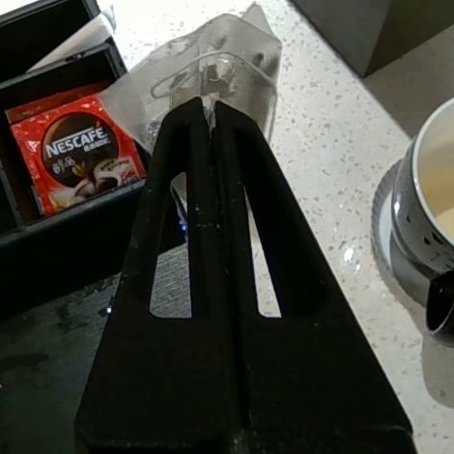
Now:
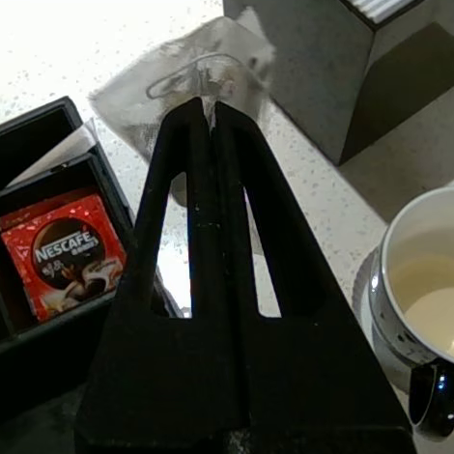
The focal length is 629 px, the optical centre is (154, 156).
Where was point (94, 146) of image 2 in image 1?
[111, 36]
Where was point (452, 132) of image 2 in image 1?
out of view
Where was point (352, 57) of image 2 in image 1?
out of view
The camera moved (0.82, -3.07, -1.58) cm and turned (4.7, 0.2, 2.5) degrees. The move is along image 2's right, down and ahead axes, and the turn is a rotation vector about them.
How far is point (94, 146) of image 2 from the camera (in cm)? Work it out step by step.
Match in image 1: (111, 36)
Lens distortion: small
With the camera's turn undone = (111, 36) rotated by (-4.7, -0.2, -2.5) degrees = (105, 91)
Shift in y = 91 - 146 = -55 px
Pixels from centre = 91 - 156 = -65 px
Depth = (focal length × move down - pixels from centre × move ahead) / shift = (629 × (-3.07) - (-65) × (-1.58)) / (-55) = (-1931.03 - 102.7) / (-55) = -2033.73 / (-55) = 37.0 cm
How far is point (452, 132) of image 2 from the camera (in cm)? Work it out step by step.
Match in image 1: out of view, so can't triangulate
Estimated depth ≈ 44.1 cm
